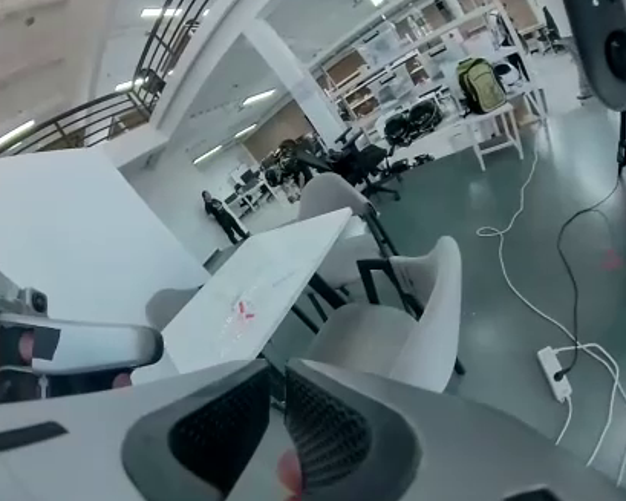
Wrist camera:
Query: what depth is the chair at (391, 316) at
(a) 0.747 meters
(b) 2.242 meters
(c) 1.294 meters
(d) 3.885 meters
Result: a
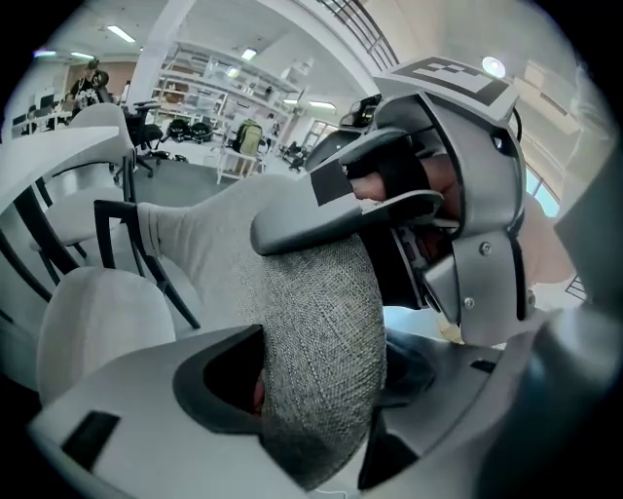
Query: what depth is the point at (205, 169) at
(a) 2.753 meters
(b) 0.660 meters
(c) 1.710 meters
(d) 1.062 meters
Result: c
